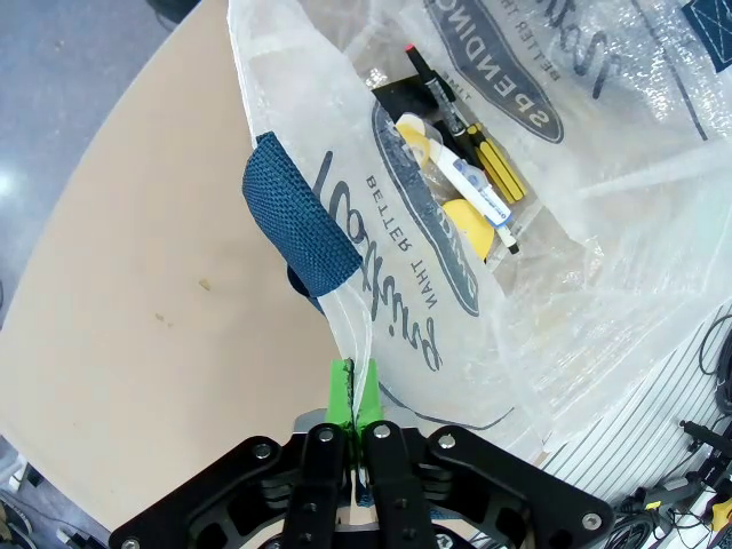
Now determine: the spot at pixel [270, 329] or the spot at pixel [420, 49], which is farther from the camera?
(A) the spot at pixel [270, 329] (B) the spot at pixel [420, 49]
=> A
How far from the spot at pixel [448, 438] is the spot at pixel [42, 451]?
(A) 21.5 inches (B) 13.1 inches
=> A
How far are the spot at pixel [270, 329] and the spot at pixel [122, 479] from each other?
(A) 46.4 inches (B) 5.3 inches (C) 22.5 inches (D) 10.9 inches
=> D
So how far is the spot at pixel [356, 154] from the spot at pixel [420, 49]?
(A) 7.0 inches (B) 70.0 inches (C) 15.1 inches (D) 32.5 inches
=> A
